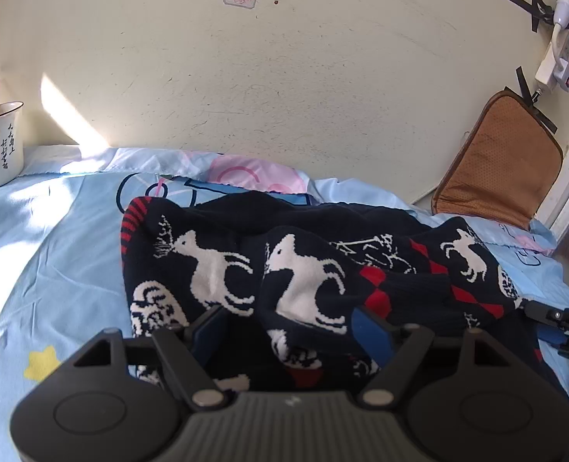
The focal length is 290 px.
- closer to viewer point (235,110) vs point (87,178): Point (87,178)
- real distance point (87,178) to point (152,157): 81 millimetres
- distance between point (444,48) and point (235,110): 290 millimetres
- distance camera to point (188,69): 272 millimetres
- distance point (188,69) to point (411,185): 354 millimetres
